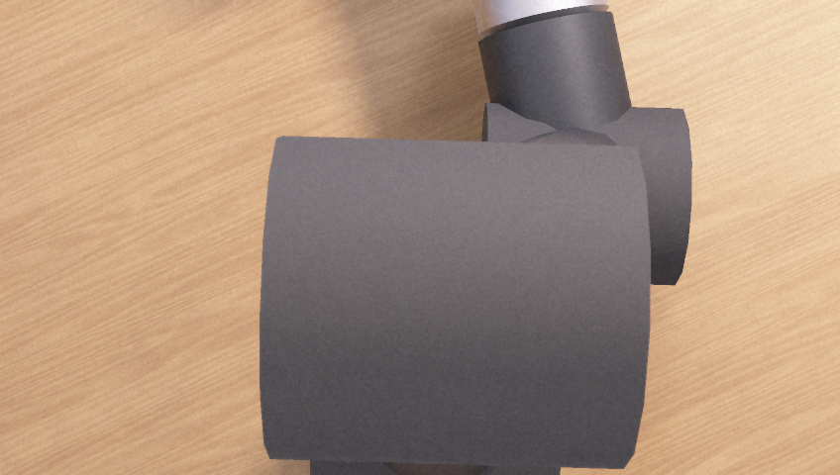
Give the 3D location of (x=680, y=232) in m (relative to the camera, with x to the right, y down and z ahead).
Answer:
(0.102, -0.002, 0.602)

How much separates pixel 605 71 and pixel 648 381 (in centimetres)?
15.4

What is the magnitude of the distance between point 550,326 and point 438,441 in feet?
0.123

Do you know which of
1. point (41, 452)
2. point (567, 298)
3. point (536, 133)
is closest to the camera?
point (567, 298)

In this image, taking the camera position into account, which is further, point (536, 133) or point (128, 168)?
point (128, 168)

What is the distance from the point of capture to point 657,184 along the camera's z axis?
1.964ft

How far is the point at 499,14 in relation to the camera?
2.016ft

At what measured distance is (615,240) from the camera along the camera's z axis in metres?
0.317

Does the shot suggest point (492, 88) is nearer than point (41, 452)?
Yes

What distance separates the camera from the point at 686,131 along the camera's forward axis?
60.8 centimetres

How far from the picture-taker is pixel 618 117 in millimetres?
614

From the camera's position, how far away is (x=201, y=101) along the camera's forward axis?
0.703 meters

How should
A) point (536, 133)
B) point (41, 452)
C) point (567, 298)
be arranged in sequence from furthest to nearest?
1. point (41, 452)
2. point (536, 133)
3. point (567, 298)

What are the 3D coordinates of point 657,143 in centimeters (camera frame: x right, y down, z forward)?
(9.4, -3.7, 60.4)

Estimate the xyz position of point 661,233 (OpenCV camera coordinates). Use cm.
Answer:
(9.5, -0.2, 60.2)

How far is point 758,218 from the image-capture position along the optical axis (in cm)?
69.8

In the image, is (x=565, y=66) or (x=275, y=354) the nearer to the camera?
(x=275, y=354)

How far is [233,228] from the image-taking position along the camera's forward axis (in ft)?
2.283

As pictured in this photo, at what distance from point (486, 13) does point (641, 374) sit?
32.7 centimetres

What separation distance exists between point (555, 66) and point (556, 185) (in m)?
0.289

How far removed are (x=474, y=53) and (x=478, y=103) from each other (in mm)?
23

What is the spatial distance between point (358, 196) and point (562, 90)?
29.7 cm

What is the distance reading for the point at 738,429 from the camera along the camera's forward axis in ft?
2.249
